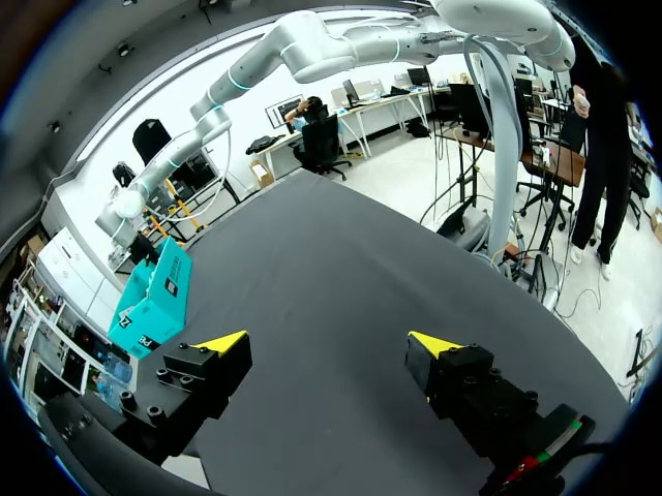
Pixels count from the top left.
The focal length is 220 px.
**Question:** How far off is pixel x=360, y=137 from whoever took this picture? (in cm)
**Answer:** Close to 330.7 centimeters.

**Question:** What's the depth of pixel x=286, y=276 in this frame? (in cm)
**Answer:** 52.3 centimeters, roughly.

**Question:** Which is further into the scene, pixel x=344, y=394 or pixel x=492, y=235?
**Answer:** Probably pixel x=492, y=235.

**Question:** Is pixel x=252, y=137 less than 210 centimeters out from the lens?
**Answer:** No.

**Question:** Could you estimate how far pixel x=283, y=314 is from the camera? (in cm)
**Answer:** 43.7 centimeters, roughly.

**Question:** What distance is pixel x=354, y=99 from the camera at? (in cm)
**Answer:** The camera is 266.0 centimeters from pixel x=354, y=99.

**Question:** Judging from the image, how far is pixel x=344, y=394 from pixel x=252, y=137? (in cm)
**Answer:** I'd say 329.5 centimeters.

